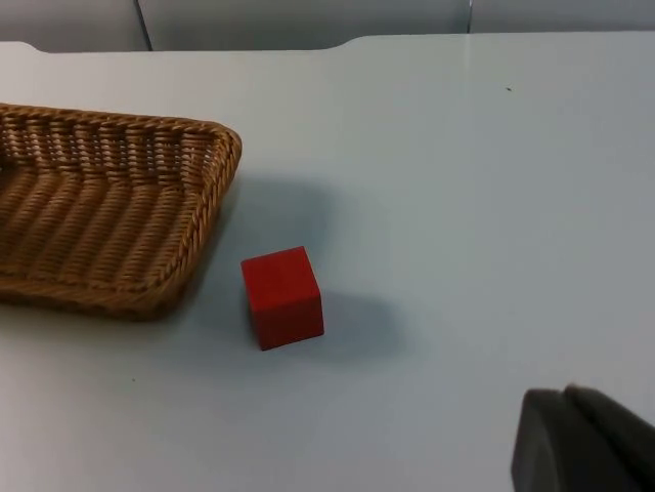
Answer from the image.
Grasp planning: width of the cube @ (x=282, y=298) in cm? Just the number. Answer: 5.2
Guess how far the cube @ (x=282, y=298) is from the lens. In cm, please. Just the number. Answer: 43.6
